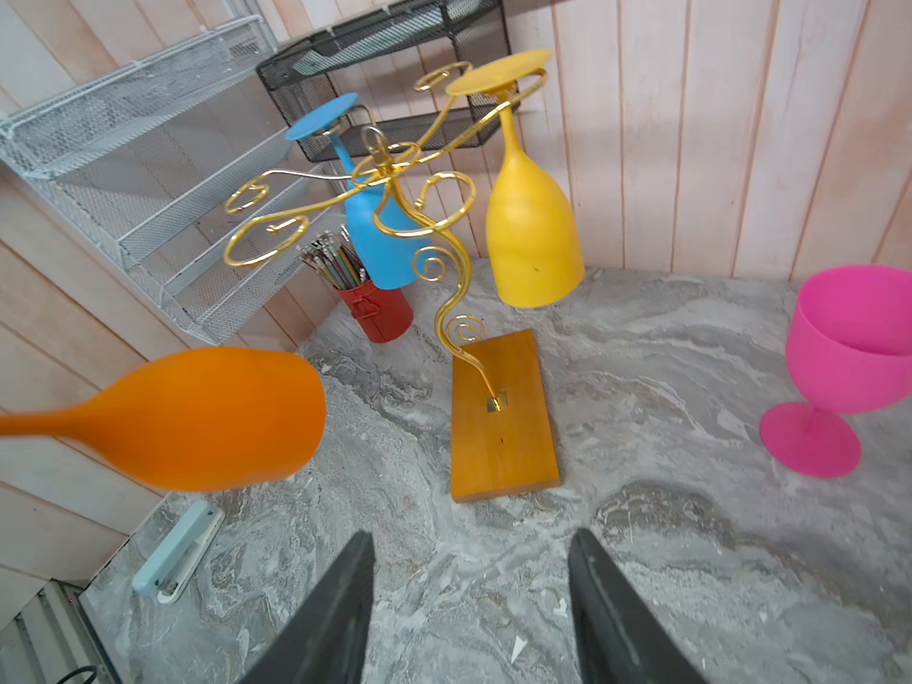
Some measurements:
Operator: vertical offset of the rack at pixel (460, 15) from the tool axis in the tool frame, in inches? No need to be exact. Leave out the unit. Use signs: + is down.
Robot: -7
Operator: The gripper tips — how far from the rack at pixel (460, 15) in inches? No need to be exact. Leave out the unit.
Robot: 18
